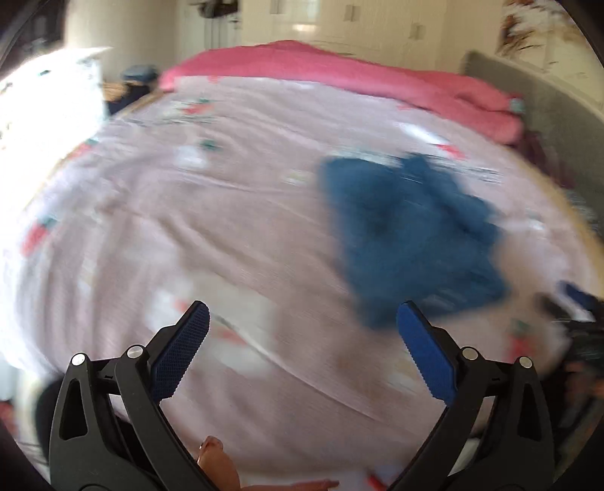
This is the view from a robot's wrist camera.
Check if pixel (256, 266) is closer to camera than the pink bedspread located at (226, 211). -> Yes
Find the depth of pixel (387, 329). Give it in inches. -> 6.0
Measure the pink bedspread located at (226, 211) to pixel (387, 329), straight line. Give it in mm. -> 175
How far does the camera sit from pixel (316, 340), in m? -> 0.147
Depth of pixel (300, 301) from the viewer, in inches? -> 6.4
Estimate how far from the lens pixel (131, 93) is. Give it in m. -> 1.032
